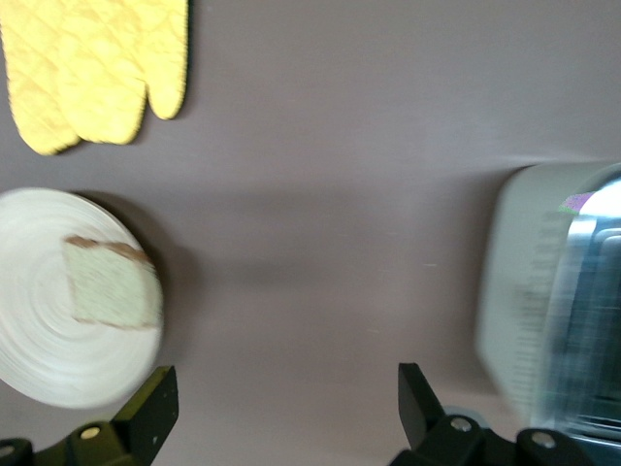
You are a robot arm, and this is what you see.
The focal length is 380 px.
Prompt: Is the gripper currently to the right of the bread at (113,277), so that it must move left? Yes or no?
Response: yes

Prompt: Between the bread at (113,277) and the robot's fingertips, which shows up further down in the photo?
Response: the robot's fingertips

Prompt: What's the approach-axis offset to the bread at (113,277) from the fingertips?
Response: 30.7 centimeters

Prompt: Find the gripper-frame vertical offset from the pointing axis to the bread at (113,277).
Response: 2.9 centimeters down

